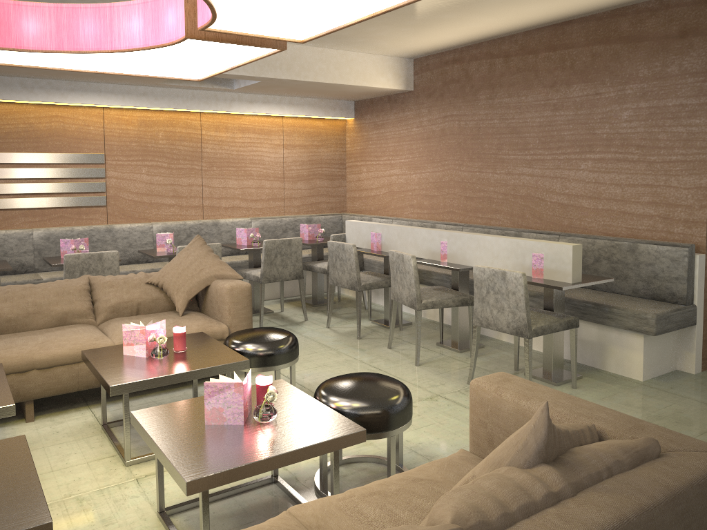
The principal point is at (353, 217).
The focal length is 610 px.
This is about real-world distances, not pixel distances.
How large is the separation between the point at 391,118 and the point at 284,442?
16.4 ft

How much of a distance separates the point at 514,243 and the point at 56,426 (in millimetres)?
2909

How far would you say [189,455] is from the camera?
1.99 metres

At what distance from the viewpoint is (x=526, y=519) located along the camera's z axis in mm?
1240

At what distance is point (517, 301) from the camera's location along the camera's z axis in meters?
3.49

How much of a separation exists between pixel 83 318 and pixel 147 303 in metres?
0.39

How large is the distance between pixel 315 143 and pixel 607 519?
20.4 ft

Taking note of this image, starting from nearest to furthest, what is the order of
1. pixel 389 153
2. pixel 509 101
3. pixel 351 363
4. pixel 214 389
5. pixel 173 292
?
1. pixel 214 389
2. pixel 173 292
3. pixel 351 363
4. pixel 509 101
5. pixel 389 153

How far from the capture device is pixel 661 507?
4.28 feet

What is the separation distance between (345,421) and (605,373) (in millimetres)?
2451

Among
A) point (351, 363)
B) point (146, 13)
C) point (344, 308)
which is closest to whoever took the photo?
point (146, 13)

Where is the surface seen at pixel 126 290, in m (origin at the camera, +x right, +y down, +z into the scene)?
(-1.48, 0.48, 3.98)

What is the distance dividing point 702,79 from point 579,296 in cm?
162

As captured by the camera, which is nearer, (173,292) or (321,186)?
(173,292)

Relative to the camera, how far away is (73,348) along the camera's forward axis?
11.0ft

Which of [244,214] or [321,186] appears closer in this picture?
[244,214]

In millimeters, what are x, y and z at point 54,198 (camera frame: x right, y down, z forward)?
(-2768, -172, 5658)

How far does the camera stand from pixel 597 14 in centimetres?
454

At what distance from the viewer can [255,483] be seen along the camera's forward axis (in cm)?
258

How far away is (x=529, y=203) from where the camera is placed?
16.9 ft

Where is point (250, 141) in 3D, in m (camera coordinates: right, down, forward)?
(-1.13, -0.84, 6.74)

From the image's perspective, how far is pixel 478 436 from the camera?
2.04m

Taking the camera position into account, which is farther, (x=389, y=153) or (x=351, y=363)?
(x=389, y=153)
